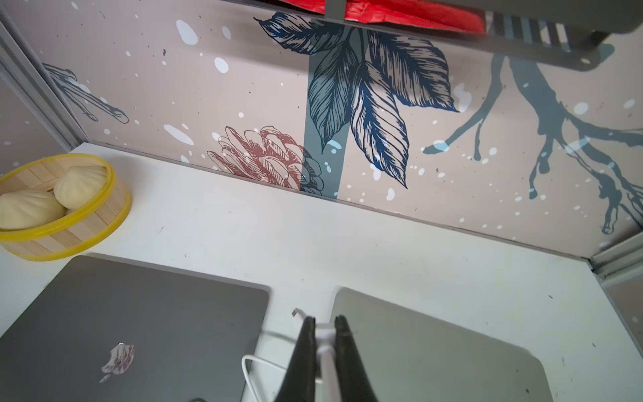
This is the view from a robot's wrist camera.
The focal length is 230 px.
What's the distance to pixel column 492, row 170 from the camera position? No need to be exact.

422 millimetres

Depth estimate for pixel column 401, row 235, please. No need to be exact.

450 millimetres

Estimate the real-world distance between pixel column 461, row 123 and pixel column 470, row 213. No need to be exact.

201 millimetres

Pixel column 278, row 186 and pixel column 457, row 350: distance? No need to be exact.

424 millimetres

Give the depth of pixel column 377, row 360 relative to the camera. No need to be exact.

301 millimetres

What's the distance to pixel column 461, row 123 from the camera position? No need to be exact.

381 millimetres

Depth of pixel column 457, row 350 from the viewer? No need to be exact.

320 millimetres

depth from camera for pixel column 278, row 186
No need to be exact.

524 millimetres

